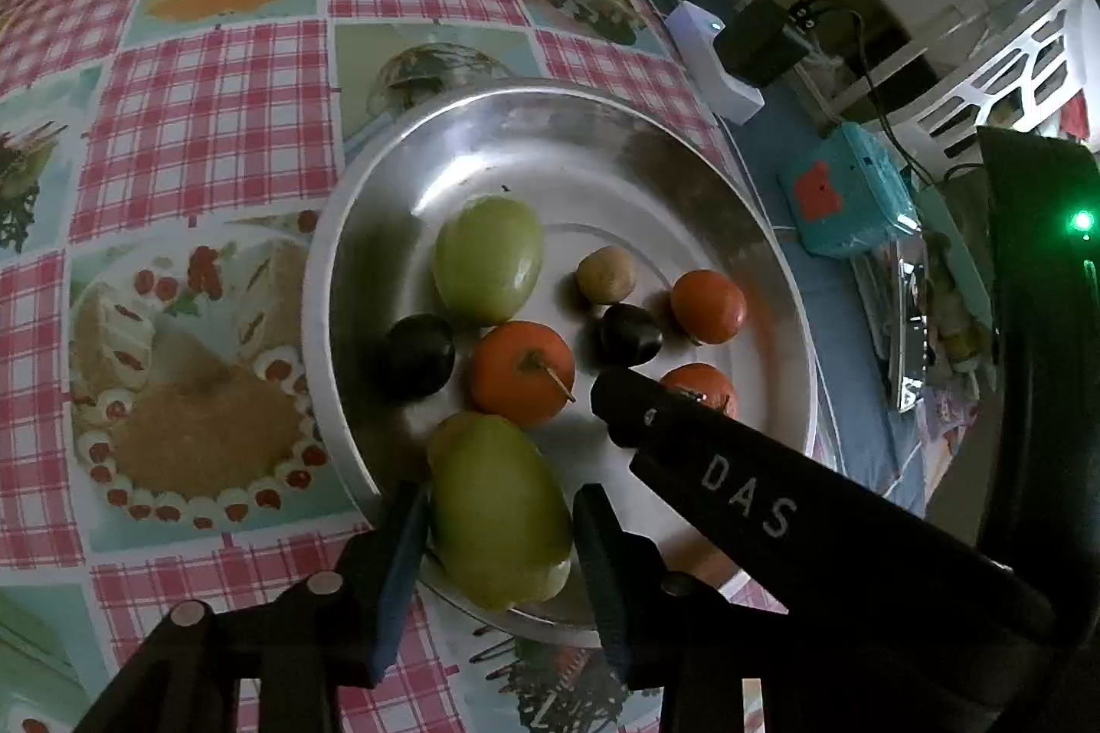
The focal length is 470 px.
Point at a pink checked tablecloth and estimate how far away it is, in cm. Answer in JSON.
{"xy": [196, 84], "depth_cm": 16.0}
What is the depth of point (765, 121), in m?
0.318
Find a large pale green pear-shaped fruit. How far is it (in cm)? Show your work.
Location: (497, 508)
Edge pixels: (434, 513), (567, 506)
Span in pixels = sqrt((567 - 434)^2 + (513 - 506)^2) = 133 px
True span ≈ 3.1 cm
Depth = focal length * true span / span in pixels = 470 * 3.1 / 133 = 11.0 cm
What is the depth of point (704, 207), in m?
0.221
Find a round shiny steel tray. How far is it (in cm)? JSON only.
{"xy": [640, 136], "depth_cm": 20.7}
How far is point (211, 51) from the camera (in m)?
0.165
